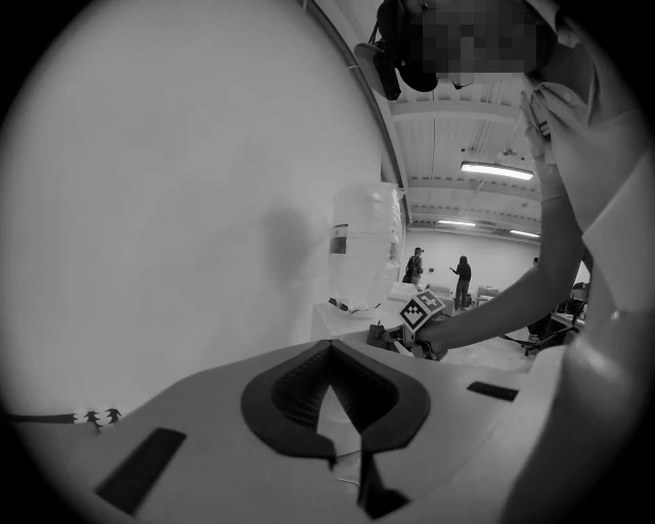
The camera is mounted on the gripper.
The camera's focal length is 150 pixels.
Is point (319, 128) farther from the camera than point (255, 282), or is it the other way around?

Point (319, 128)

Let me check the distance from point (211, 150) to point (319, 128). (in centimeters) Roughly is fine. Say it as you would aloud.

Fifty-eight centimetres

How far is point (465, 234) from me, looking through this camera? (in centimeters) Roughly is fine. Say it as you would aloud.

Four hundred fifteen centimetres

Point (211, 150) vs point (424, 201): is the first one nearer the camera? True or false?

True

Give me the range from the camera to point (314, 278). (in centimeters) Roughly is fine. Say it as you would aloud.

Seventy-six centimetres

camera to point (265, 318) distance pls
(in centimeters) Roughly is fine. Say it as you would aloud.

Fifty-three centimetres

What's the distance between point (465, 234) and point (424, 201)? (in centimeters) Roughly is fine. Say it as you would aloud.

Two hundred seventeen centimetres

